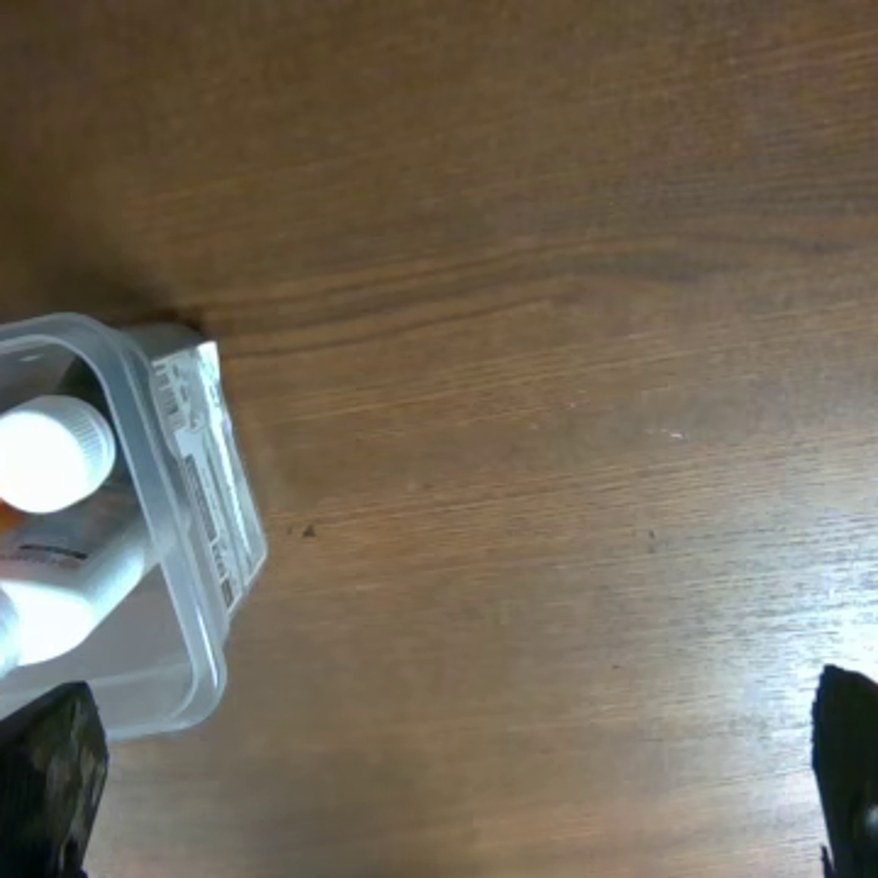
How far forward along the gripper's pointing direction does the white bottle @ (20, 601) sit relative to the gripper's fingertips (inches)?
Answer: 4.9 inches
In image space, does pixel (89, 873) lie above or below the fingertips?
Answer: below
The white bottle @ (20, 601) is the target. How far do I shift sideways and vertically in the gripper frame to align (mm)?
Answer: left 125 millimeters; down 75 millimeters
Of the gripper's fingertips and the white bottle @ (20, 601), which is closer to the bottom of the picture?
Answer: the gripper's fingertips
